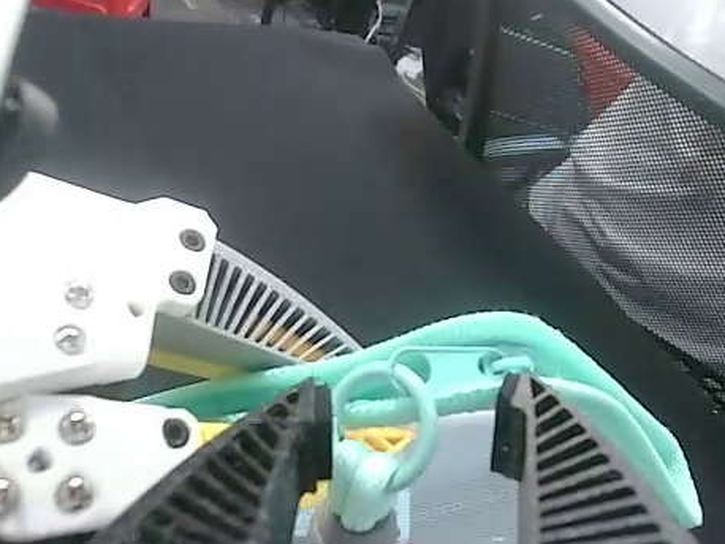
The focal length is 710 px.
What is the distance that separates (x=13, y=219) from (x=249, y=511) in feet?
0.20

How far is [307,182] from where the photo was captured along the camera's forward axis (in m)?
0.49

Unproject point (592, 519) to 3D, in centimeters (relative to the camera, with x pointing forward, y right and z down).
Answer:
(9.1, 3.0, 3.3)

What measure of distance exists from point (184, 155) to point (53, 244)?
0.36 meters

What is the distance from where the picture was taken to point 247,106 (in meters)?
0.53

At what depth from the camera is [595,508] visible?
93 millimetres

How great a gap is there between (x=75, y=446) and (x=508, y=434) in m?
0.07

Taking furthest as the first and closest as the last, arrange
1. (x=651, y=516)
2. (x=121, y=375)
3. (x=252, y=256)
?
(x=252, y=256), (x=121, y=375), (x=651, y=516)

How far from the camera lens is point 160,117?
491 mm

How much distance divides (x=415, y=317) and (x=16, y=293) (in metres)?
0.33

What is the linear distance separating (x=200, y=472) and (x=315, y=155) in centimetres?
42.1

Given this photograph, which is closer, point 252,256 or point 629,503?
point 629,503

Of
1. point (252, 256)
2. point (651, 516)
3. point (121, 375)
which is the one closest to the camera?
point (651, 516)

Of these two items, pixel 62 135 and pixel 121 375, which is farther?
pixel 62 135

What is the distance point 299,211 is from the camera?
1.525 ft

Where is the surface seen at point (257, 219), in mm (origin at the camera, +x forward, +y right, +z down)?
(449, -65, -33)

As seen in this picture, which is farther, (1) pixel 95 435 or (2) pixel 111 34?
(2) pixel 111 34

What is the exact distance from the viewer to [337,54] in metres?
0.62

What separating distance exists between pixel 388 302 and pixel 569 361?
10.53 inches

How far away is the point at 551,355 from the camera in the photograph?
162mm

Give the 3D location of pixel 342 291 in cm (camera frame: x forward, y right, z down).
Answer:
(42.6, -1.2, 1.2)

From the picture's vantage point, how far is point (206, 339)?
158mm

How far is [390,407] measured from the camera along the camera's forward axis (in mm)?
149
